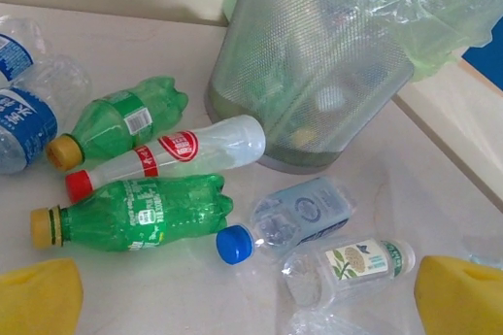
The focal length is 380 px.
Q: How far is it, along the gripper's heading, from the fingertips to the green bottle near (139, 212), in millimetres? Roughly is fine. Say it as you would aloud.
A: One hundred seventy-two millimetres
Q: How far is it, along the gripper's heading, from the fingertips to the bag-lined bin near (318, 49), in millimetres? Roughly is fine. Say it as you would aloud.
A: Three hundred two millimetres
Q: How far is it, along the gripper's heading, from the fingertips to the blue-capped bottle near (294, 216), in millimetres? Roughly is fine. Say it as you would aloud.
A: Two hundred twenty-three millimetres
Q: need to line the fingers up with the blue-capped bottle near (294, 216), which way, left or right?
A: Right
